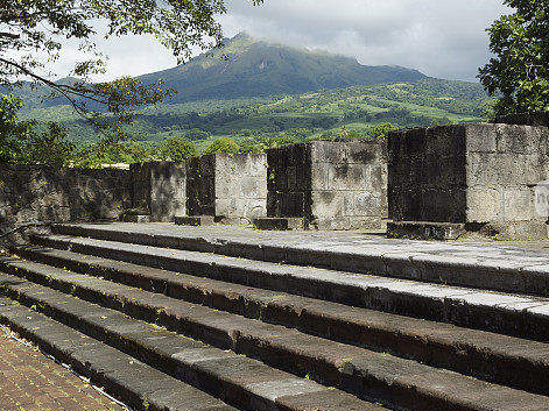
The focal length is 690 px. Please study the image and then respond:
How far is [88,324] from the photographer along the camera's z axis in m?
7.57

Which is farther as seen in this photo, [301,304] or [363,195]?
[363,195]

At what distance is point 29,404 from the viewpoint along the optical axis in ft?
18.3

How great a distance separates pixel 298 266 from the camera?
23.2 feet

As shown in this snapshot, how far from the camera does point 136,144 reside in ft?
47.7

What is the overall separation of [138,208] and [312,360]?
11618 mm

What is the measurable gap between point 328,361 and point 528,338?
128 centimetres

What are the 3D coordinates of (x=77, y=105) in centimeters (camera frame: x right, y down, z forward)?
(-373, -191, 1351)

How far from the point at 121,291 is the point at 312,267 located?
8.59 ft

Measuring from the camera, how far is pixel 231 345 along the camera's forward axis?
568 centimetres

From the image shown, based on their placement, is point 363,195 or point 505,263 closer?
point 505,263

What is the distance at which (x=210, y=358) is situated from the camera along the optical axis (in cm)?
546

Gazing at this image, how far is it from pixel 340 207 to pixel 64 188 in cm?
651

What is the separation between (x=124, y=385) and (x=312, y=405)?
1.97 meters

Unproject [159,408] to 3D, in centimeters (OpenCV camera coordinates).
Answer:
(-80, 141, 491)

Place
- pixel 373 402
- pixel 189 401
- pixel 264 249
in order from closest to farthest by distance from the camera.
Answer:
pixel 373 402
pixel 189 401
pixel 264 249

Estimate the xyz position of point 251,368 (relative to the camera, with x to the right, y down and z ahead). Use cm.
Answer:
(-17, 118, 508)

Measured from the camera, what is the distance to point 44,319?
8.69 m

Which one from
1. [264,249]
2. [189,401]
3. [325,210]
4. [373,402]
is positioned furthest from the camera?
[325,210]

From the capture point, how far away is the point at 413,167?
9.12 metres

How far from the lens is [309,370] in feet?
15.6

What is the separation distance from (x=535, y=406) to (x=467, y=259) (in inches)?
93.0
